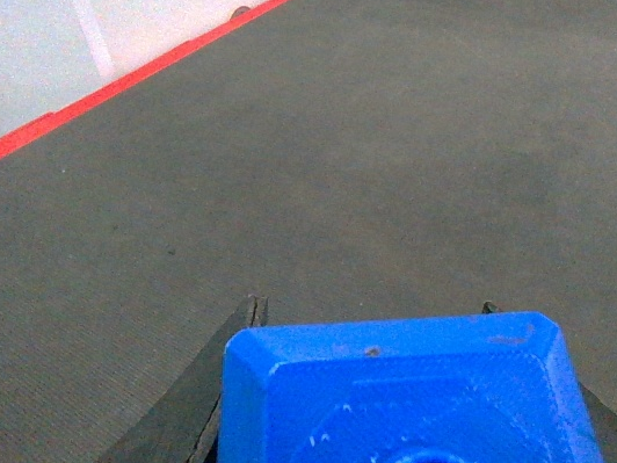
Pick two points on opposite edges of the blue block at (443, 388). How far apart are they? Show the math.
True span ≈ 4.8 cm
Edge pixels: (223, 388), (578, 388)
Span in the image = 578 - 223 = 355 px
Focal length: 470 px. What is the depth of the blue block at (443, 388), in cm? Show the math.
Distance from the camera = focal length * true span / span in the image = 470 * 4.8 / 355 = 6.4 cm
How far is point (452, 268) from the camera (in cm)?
37.9
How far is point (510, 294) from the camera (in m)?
0.357
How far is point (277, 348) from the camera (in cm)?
6.1
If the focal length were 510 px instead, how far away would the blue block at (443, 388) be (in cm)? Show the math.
Distance from the camera = focal length * true span / span in the image = 510 * 4.8 / 355 = 6.9 cm
